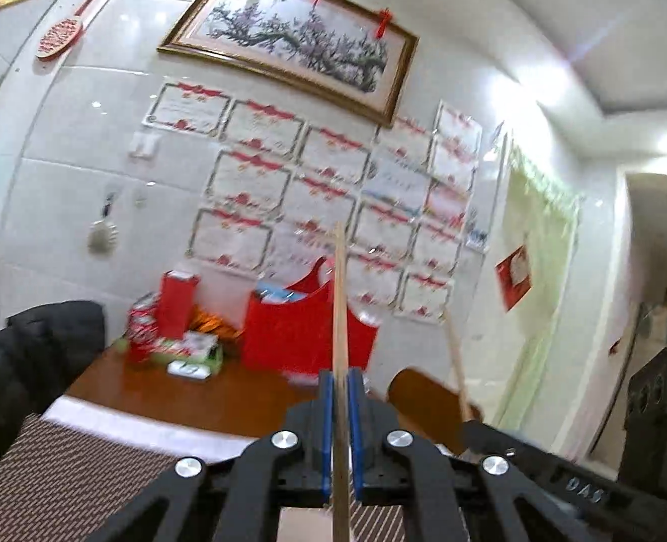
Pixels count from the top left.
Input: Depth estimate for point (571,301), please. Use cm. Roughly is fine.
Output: 173 centimeters.
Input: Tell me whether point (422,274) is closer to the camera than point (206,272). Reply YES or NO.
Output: NO.
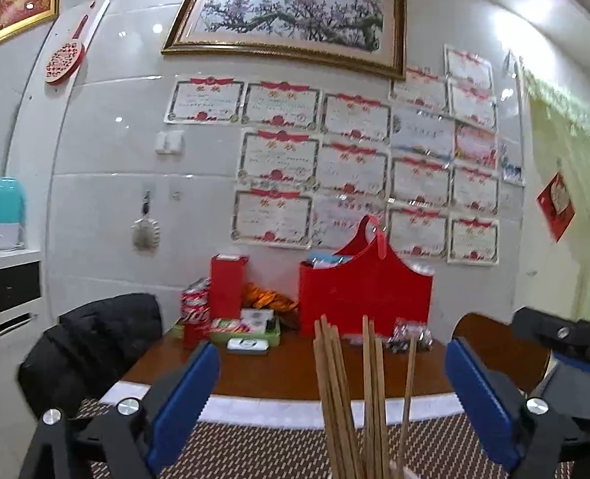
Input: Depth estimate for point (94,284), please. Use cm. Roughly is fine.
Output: 102 centimeters.
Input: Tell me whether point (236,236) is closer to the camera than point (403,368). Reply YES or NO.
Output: NO.
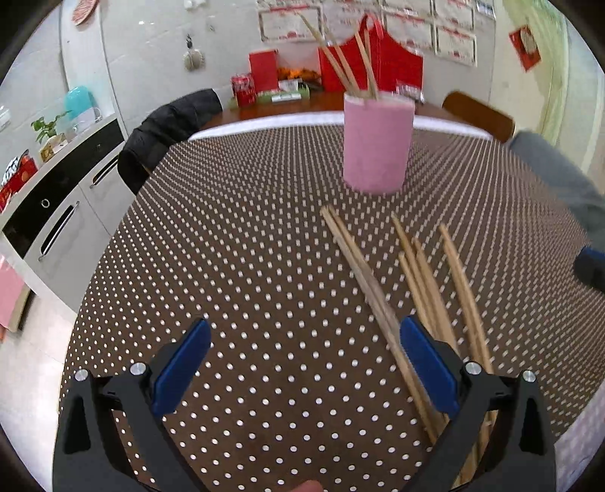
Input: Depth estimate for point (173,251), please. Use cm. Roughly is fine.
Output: 22 centimeters.
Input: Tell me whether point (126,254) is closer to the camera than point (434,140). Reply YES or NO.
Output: YES.
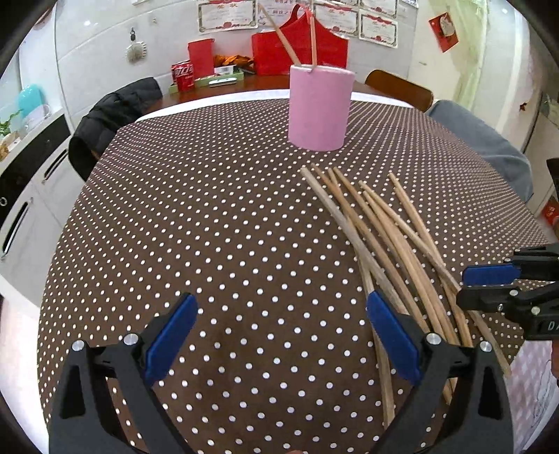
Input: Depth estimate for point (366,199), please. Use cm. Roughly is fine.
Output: 22 centimeters.
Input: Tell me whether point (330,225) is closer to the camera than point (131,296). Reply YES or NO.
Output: NO.
